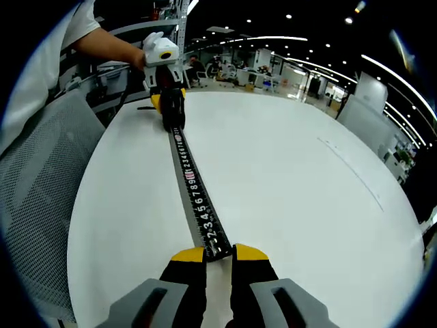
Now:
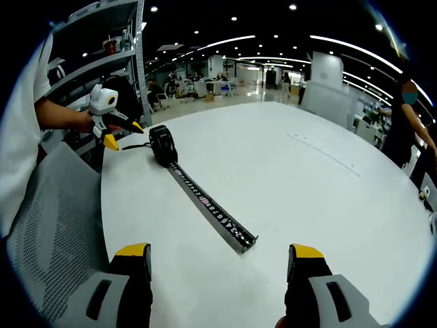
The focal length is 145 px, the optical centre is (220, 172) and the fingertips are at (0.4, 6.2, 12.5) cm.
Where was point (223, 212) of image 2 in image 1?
[205, 196]
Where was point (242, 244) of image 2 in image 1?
[211, 250]
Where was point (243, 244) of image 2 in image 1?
[212, 251]
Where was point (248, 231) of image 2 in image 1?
[226, 235]
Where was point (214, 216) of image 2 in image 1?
[191, 199]
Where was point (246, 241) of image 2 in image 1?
[219, 248]
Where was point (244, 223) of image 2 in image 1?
[225, 222]
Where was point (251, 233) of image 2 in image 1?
[228, 239]
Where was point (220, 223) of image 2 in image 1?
[195, 210]
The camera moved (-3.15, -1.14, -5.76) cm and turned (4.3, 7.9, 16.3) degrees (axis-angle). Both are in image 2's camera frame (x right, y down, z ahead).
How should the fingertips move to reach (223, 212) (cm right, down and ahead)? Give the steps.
Same point in image 1: (205, 196)
Lens distortion: small
With the camera's turn undone = (205, 196) rotated by (-4.3, -7.9, -16.3) degrees = (194, 214)
Parallax in x = 194 - 223 = -29 px
Pixels from centre = 194 - 220 = -26 px
Depth = (focal length * move right - pixels from centre * move ahead) / parallax = (145 * (-3.15) - (-26) * (-5.76)) / (-29) = (-456.75 - 149.76) / (-29) = -606.51 / (-29) = 20.9 cm
Right of the camera = (x - centre x) * depth / focal length = (223 - 220) * 20.9 / 145 = 0.4 cm
Down from the camera = (y - centre y) * depth / focal length = (212 - 172) * 20.9 / 145 = 5.8 cm
Offset = (right, down, depth) - fingertips = (0.4, 5.8, 20.9) - (0.4, 6.2, 12.5) = (0.0, -0.4, 8.4) cm
Between the fingers? no
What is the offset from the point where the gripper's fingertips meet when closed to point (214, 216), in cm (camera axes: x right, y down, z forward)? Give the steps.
Same point in image 1: (191, 199)
Lens distortion: small
With the camera's turn undone = (191, 199) rotated by (-4.3, -7.9, -16.3) degrees = (180, 222)
Parallax in x = 180 - 214 = -34 px
Pixels from centre = 180 - 220 = -40 px
Depth = (focal length * move right - pixels from centre * move ahead) / parallax = (145 * (-3.15) - (-40) * (-5.76)) / (-34) = (-456.75 - 230.4) / (-34) = -687.15 / (-34) = 20.2 cm
Right of the camera ~ -0.8 cm
Down from the camera ~ 6.4 cm
Offset = (right, down, depth) - fingertips = (-0.8, 6.4, 20.2) - (0.4, 6.2, 12.5) = (-1.2, 0.2, 7.7) cm
Between the fingers? no
